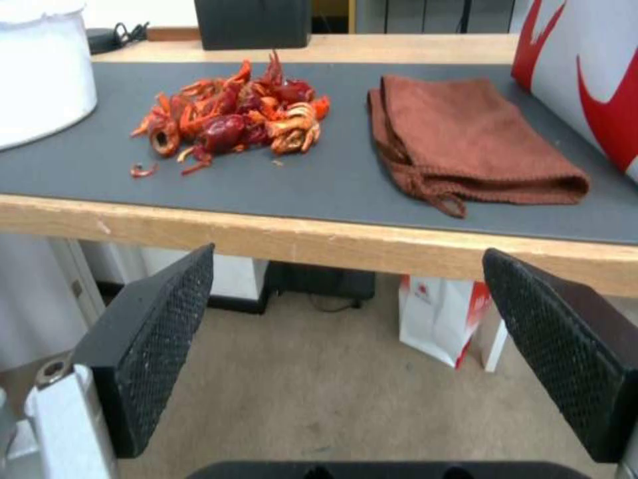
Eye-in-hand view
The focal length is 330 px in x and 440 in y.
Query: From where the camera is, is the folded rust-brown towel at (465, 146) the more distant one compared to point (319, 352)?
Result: no
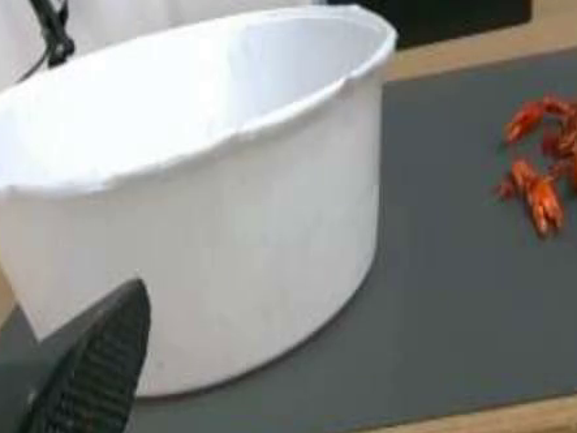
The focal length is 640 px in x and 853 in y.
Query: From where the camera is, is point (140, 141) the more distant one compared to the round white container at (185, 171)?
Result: yes
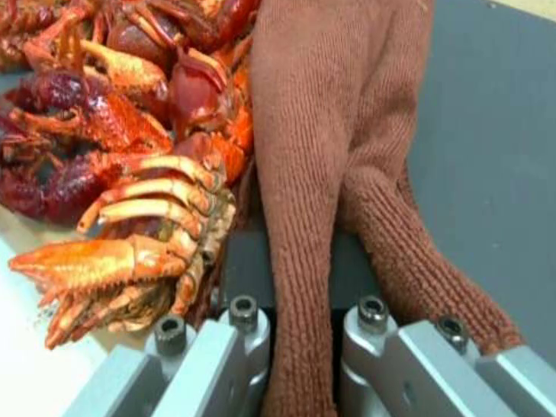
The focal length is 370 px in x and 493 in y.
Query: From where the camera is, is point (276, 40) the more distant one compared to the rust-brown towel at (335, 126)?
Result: yes
